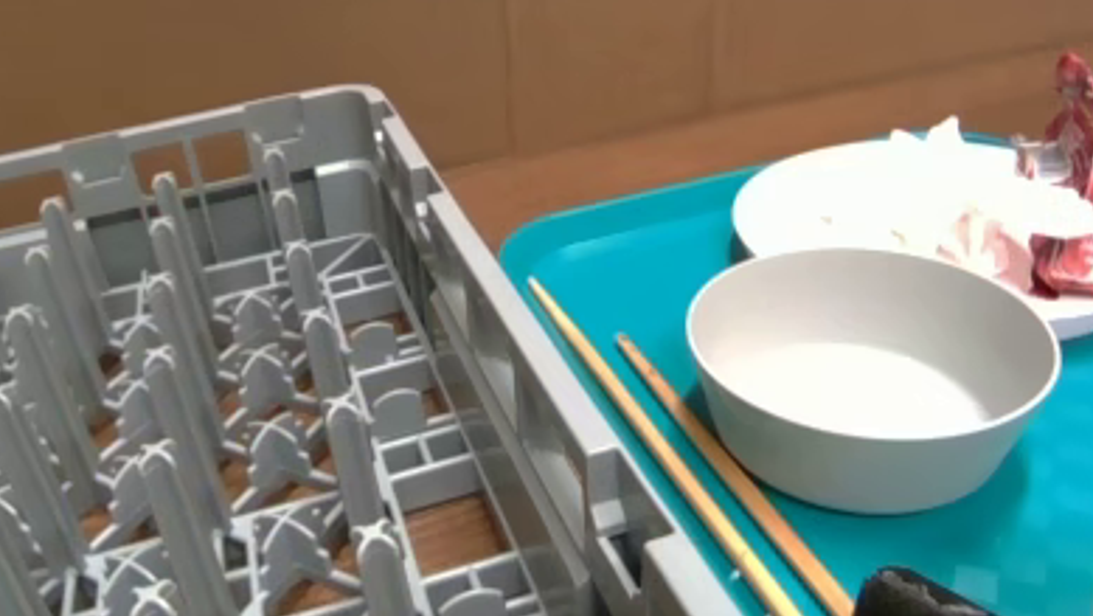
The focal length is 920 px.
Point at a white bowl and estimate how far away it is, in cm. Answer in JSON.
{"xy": [875, 358], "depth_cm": 36.6}
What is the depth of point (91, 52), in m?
0.540
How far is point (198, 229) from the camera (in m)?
0.498
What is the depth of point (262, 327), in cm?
42.3
